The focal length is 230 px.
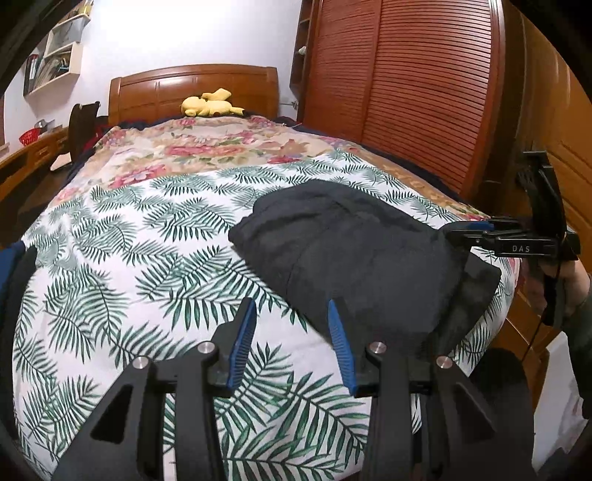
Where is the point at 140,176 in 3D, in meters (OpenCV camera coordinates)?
(-0.507, -0.232, 0.603)

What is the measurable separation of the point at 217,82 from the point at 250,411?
204.3 centimetres

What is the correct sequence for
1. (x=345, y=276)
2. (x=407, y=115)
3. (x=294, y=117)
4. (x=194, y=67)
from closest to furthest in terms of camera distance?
(x=345, y=276) < (x=407, y=115) < (x=194, y=67) < (x=294, y=117)

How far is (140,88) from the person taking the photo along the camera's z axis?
1.158m

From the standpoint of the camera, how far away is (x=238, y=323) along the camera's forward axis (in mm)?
96

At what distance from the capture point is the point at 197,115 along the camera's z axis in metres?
1.339

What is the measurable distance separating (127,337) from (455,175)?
3.563 ft

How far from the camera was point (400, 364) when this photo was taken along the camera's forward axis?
0.067 m

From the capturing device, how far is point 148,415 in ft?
0.149

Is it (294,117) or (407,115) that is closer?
(407,115)

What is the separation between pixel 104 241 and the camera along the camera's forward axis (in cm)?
32.6

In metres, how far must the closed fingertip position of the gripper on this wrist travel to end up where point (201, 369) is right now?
0.073

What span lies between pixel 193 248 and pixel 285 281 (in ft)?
0.574

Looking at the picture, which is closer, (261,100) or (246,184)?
(246,184)

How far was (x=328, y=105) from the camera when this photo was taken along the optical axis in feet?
4.407

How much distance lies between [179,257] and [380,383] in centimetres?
33.6

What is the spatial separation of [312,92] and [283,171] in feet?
4.085

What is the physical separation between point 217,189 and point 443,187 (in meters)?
0.763

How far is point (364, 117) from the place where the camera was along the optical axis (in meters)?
1.096

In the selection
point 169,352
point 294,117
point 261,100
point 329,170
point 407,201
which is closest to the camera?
point 169,352

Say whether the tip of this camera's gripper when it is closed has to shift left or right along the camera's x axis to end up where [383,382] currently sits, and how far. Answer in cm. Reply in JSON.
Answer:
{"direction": "right", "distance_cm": 2.9}

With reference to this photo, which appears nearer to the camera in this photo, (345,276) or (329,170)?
(345,276)

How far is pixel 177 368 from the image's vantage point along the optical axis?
68mm

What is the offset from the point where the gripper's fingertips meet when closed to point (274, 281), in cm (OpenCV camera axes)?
(-2.4, 0.8, 15.1)

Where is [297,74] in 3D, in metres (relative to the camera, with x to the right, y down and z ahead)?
(0.035, -1.586, 1.662)

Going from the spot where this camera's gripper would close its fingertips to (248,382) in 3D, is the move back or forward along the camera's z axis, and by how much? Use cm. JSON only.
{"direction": "forward", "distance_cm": 5.3}

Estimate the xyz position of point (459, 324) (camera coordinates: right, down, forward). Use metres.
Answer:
(0.200, 0.095, 0.210)
